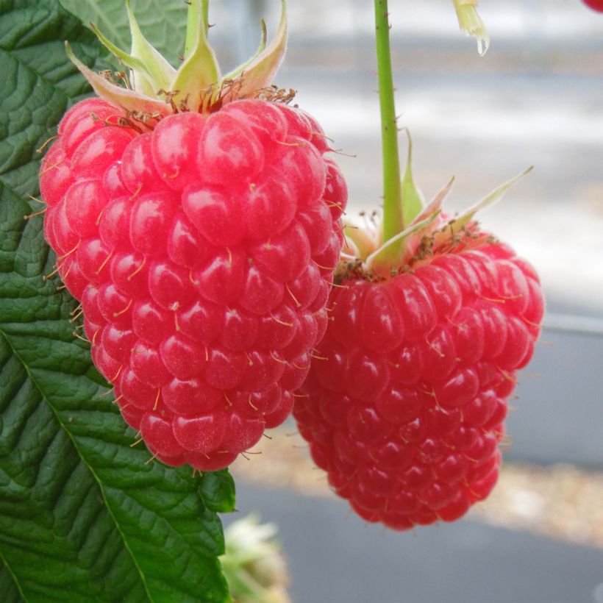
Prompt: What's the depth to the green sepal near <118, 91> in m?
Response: ~0.100 m

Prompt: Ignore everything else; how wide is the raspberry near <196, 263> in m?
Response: ~0.020 m

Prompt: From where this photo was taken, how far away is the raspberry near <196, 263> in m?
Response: ~0.099 m

